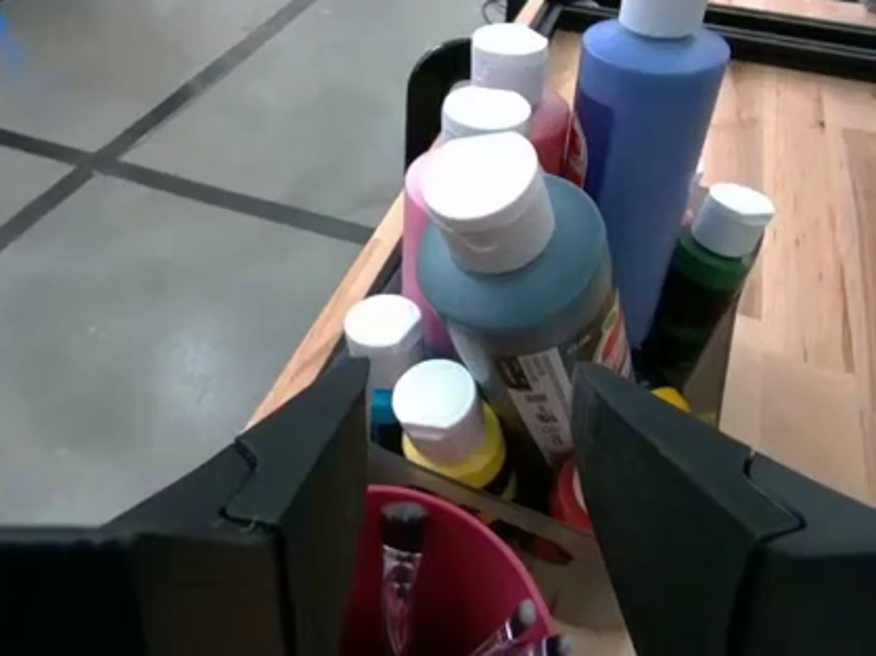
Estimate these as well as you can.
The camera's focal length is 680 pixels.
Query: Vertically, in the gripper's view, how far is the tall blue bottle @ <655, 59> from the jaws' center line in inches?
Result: Up: 2.0 in
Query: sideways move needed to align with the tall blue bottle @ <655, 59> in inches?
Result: Right: 2.7 in
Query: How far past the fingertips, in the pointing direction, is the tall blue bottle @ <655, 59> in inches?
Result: 5.4 in
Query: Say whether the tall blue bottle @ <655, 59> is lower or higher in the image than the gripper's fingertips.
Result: Higher
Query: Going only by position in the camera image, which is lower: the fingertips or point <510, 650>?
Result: Point <510, 650>
